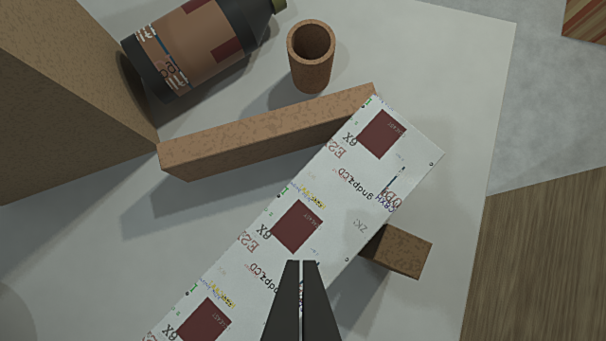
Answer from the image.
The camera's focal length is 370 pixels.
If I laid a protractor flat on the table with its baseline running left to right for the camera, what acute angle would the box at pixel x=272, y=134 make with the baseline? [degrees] Roughly 16 degrees
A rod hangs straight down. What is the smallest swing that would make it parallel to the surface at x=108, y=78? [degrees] Roughly 0 degrees
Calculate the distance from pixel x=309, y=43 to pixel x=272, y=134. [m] Roughly 0.106 meters
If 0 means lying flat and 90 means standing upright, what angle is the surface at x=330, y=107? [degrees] Roughly 0 degrees
